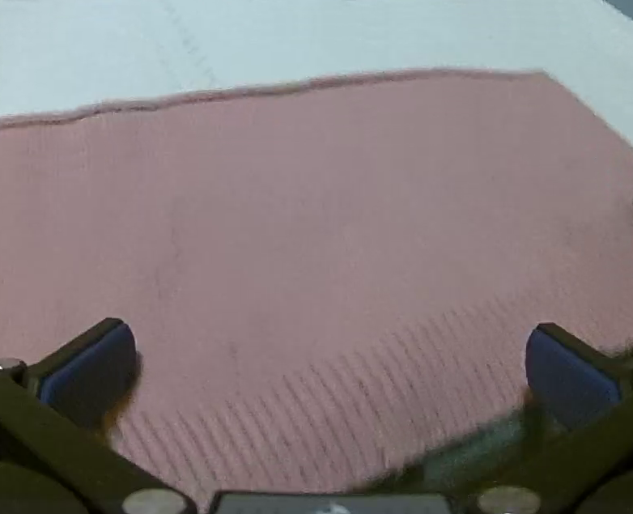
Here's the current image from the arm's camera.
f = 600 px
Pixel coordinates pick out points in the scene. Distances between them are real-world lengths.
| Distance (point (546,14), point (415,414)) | 12.6 inches. |
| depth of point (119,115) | 8.4 inches. |
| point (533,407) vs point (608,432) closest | Point (608,432). |
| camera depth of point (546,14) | 14.2 inches. |
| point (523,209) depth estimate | 8.4 inches. |
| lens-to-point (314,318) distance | 6.5 inches. |
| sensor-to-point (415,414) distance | 5.9 inches. |
